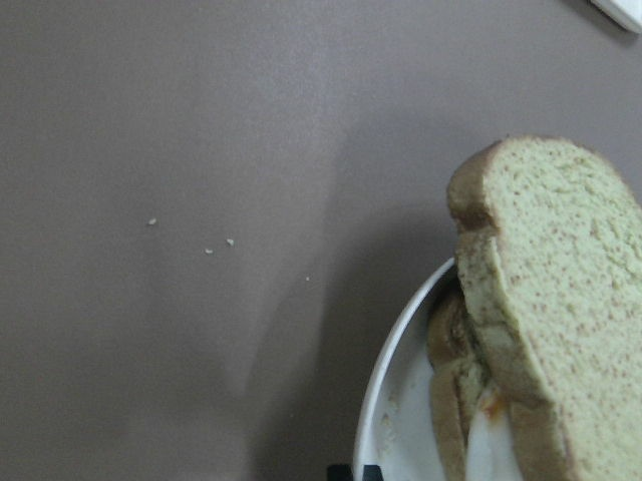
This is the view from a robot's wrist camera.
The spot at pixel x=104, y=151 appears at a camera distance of 16 centimetres.
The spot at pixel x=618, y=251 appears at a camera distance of 17 centimetres.
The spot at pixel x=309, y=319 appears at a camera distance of 19 centimetres.
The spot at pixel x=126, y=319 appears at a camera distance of 16 centimetres.
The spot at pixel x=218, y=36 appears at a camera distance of 18 centimetres.
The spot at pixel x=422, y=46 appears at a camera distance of 24 centimetres.
